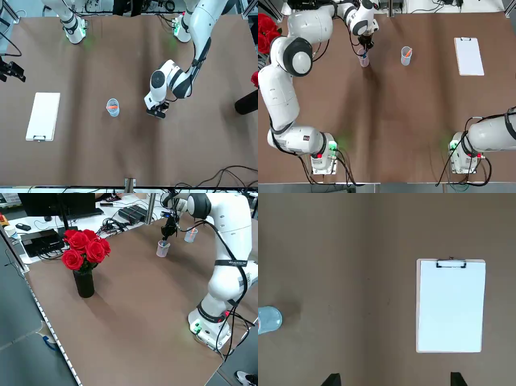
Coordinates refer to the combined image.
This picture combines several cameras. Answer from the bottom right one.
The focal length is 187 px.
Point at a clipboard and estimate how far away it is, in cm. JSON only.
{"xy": [451, 306], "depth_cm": 61.1}
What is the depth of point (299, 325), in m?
0.609
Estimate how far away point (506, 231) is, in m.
0.593
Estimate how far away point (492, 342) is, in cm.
62.5
